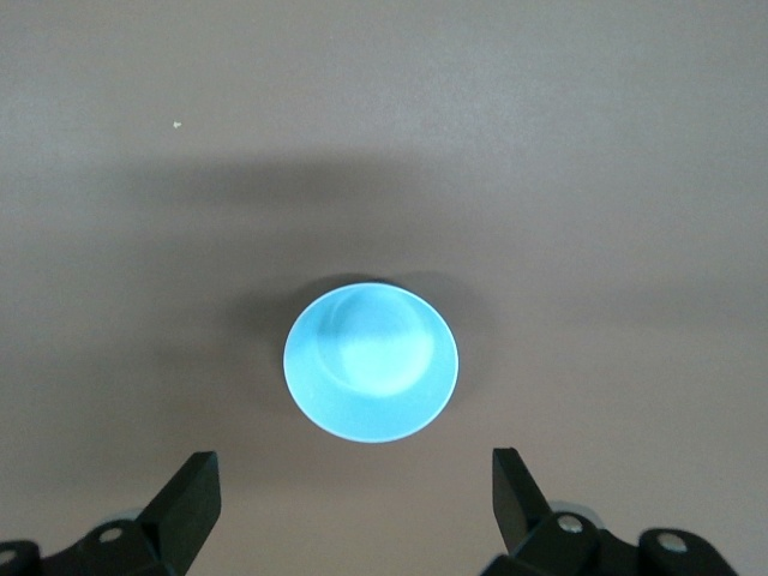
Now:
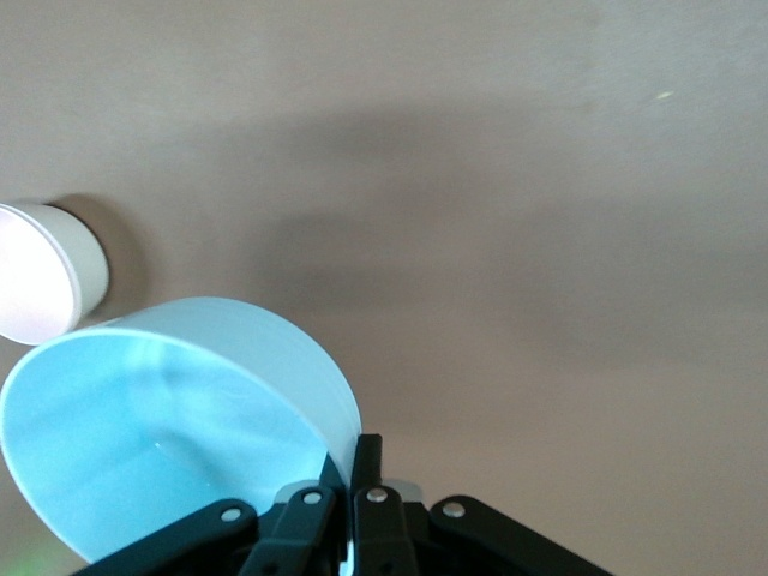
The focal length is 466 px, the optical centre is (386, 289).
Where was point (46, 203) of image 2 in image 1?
out of view
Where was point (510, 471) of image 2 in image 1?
[127, 466]
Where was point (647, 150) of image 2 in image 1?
[177, 166]
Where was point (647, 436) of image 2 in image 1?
[235, 421]
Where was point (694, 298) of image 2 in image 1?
[242, 293]
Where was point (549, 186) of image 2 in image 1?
[105, 194]
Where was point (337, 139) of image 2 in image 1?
out of view
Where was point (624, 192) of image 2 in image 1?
[167, 201]
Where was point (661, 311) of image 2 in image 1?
[219, 306]
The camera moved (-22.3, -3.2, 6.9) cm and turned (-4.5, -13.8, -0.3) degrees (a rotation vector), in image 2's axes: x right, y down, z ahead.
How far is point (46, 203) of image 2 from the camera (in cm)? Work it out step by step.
Same point in image 1: out of view, so can't triangulate
Depth by eye ≈ 39.9 cm
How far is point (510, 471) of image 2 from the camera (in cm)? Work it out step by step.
Same point in image 1: (127, 466)
Lens distortion: small
Corrected for the turn = (127, 466) rotated by (4.5, 13.8, 0.3) degrees = (262, 410)
Shift in x = 262 - 510 = -248 px
Pixels from centre = 262 - 386 = -124 px
Depth = (focal length × move right - pixels from centre × move ahead) / shift = (466 × (-22.3) - (-124) × 6.9) / (-248) = (-10391.8 - (-855.6)) / (-248) = -9536.2 / (-248) = 38.5 cm
